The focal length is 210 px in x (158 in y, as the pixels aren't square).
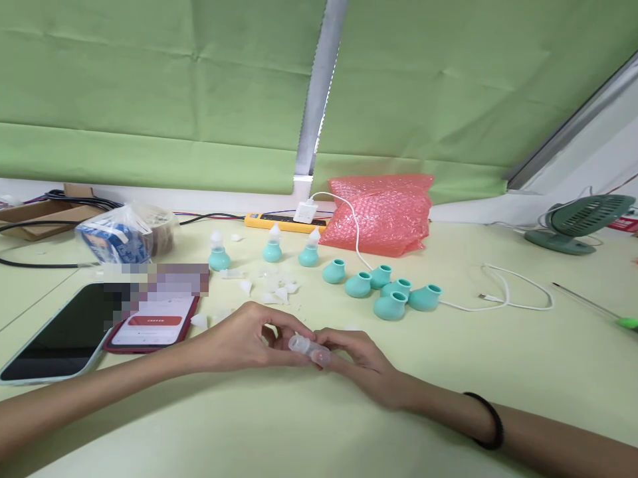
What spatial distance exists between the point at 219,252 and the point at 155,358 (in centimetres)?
21.2

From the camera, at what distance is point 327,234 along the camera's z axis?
1.597 feet

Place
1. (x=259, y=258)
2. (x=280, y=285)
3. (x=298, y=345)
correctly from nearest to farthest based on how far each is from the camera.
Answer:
1. (x=298, y=345)
2. (x=280, y=285)
3. (x=259, y=258)

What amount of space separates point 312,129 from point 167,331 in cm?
61.6

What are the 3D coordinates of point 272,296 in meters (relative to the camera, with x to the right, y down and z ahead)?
(-0.070, 0.115, 0.308)

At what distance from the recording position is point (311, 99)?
486 millimetres

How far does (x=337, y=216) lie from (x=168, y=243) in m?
0.36

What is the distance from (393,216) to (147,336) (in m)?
0.48

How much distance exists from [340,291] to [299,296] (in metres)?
0.07

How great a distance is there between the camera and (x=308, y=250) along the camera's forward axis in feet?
1.26

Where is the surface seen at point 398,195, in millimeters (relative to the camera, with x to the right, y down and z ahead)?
(158, -119, 481)

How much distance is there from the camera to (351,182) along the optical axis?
537 millimetres

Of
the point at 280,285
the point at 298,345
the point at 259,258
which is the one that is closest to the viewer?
the point at 298,345

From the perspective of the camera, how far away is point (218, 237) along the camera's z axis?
1.002ft

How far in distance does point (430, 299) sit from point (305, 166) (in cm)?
49.7

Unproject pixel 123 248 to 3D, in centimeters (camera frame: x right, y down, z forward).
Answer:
(-27.9, 1.9, 25.4)

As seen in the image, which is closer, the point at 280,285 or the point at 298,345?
the point at 298,345

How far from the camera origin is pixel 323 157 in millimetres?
529

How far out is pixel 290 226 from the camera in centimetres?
48.9

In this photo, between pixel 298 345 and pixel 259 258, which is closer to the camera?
pixel 298 345

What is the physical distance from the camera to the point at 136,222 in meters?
0.26

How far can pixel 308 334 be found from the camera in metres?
0.20
